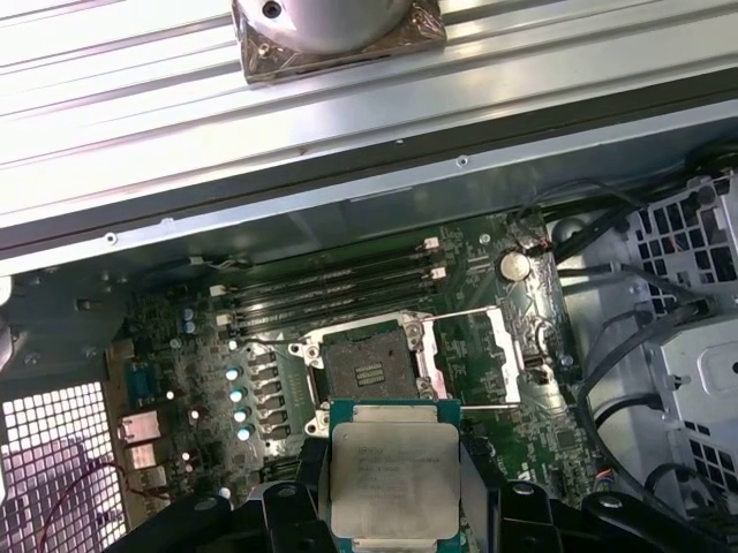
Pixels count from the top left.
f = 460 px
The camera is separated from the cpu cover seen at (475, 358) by 32 cm.
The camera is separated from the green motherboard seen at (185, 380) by 32 cm.
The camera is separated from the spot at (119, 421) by 29 cm.
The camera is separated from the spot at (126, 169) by 36 cm.
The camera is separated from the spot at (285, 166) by 17 cm.
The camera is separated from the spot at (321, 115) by 36 cm.
